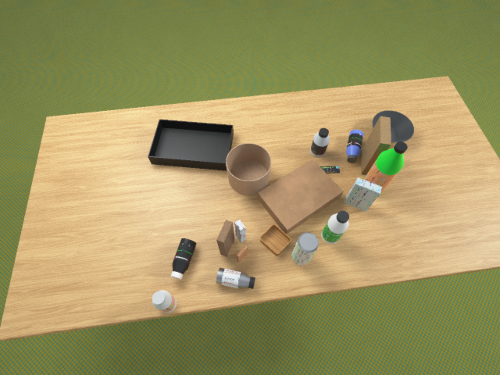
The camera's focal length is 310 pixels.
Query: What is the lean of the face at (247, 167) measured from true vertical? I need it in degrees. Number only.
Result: 90
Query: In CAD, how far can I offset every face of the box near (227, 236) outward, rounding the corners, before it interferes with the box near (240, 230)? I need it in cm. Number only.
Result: 0.8
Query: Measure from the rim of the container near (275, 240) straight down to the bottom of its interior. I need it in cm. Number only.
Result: 1.9
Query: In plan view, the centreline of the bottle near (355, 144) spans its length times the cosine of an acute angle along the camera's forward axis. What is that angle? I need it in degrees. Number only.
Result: 17
